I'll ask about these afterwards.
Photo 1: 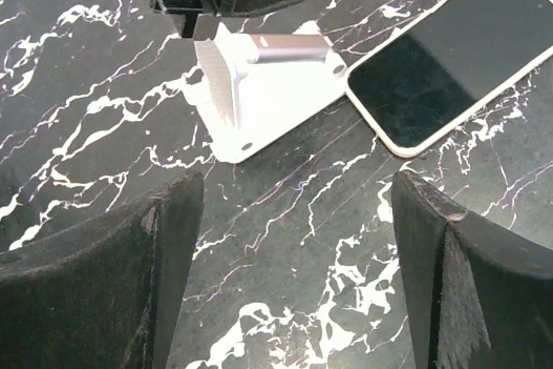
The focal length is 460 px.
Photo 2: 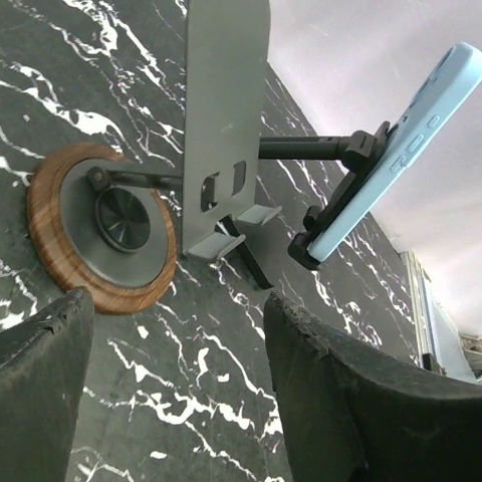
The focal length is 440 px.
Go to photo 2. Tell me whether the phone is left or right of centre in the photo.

Right.

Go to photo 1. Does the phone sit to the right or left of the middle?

Right.

